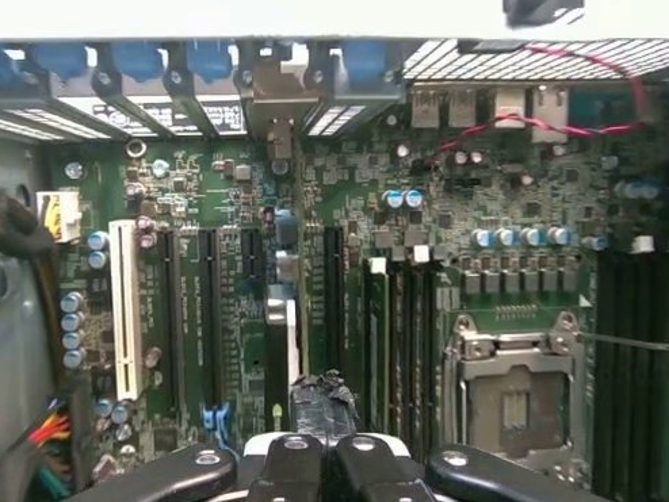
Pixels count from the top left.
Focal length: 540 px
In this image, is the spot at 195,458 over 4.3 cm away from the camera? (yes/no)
yes
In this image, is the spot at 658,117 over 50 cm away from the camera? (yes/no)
no
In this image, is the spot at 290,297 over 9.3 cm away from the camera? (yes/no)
yes
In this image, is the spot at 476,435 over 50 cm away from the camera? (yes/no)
no
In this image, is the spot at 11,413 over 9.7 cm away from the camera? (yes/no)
yes
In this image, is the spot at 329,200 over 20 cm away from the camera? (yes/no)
yes
